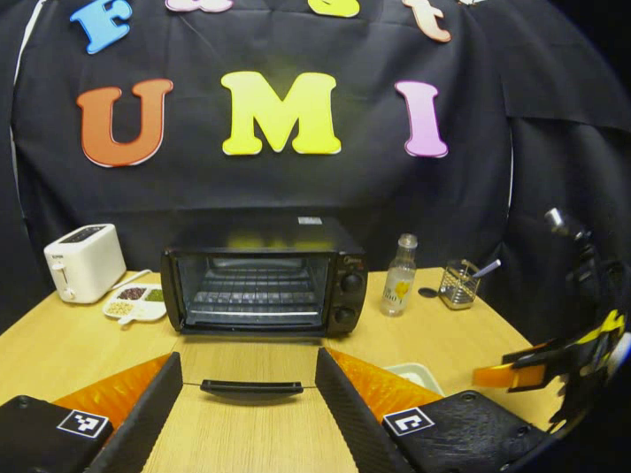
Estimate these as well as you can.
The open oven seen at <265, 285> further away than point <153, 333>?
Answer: yes
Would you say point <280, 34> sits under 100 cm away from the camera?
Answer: yes
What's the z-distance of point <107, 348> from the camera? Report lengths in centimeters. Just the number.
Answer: 34.9
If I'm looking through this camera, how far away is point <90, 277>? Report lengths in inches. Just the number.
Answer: 17.9
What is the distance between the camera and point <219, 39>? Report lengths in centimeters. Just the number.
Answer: 57.4
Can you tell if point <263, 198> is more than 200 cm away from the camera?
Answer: no
